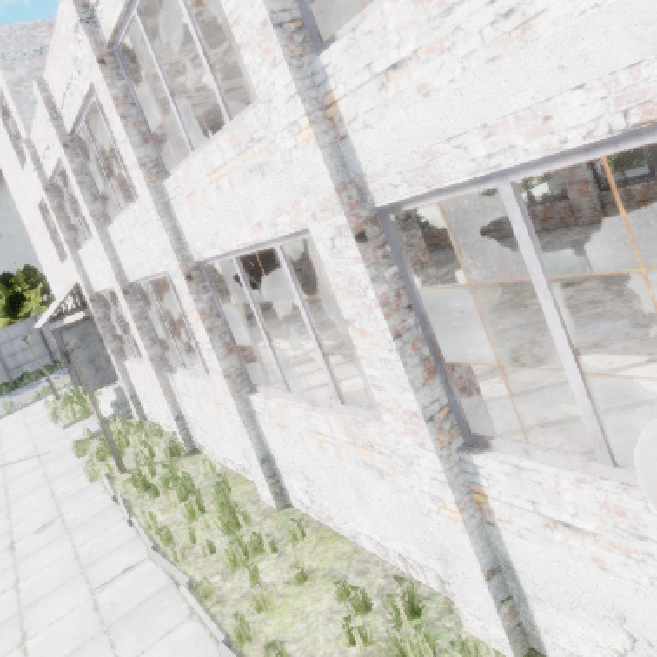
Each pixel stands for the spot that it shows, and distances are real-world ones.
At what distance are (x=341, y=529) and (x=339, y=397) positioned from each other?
7.43 ft

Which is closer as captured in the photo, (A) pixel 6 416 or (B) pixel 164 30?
(B) pixel 164 30

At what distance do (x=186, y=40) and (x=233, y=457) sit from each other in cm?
784

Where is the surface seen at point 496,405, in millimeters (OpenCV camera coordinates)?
(2000, 867, 7190)

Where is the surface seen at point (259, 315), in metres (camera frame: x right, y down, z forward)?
(-0.95, -0.22, 7.56)

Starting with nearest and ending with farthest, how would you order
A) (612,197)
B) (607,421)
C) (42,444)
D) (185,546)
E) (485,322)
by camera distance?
(607,421), (185,546), (485,322), (612,197), (42,444)

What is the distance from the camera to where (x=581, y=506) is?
4.25m

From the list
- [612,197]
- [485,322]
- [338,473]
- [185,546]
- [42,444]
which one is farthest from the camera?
[42,444]

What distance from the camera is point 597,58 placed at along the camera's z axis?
2.69 m

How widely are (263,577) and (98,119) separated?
33.3 ft

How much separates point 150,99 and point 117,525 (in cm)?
777

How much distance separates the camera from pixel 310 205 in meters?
4.83

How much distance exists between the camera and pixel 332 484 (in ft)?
24.9

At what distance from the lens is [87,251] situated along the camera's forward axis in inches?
567

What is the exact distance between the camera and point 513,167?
137 inches

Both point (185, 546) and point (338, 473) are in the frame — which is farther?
point (185, 546)

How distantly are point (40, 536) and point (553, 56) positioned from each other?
12.5 metres

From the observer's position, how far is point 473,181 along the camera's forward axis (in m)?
3.76

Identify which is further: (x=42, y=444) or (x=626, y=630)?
(x=42, y=444)

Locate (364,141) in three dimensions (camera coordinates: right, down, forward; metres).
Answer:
(0.27, -1.48, 4.22)

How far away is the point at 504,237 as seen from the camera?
1665cm

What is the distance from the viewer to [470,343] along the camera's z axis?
951cm

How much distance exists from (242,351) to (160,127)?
3.74 metres
